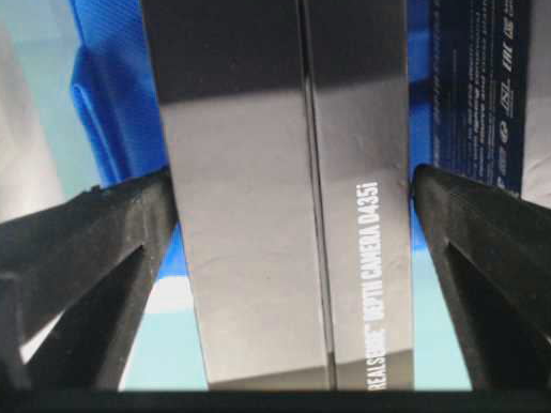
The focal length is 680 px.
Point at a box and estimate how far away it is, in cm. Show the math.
Position in the image: (276, 139)
Edge pixels: (168, 150), (409, 144)
Size in the image = √((409 - 168)² + (150 - 144)²) = 241 px
Actual size ≈ 5.2 cm
Distance from the camera = focal length × actual size / size in the image = 680 × 5.2 / 241 = 14.7 cm
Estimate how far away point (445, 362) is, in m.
0.30
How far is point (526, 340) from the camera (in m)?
0.13
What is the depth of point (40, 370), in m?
0.12
